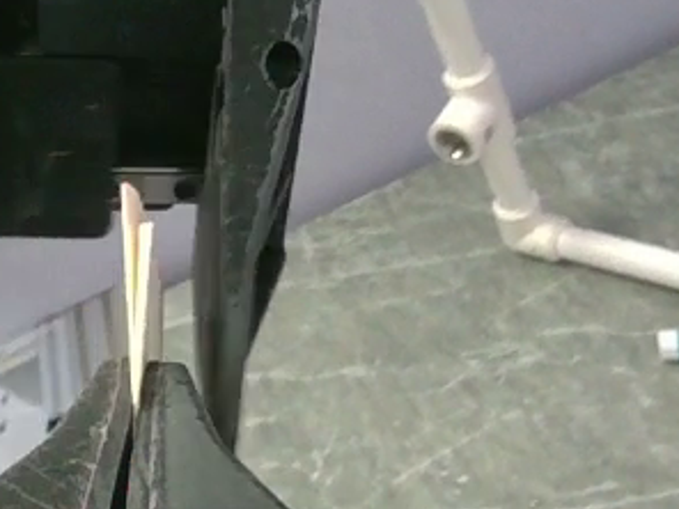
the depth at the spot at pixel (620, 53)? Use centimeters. 93.2 cm
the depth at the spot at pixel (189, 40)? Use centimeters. 21.6 cm
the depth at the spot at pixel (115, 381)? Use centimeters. 13.1 cm
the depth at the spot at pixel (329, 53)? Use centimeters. 83.9 cm
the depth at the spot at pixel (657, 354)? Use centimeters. 70.4 cm
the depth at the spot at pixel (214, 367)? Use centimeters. 19.3 cm
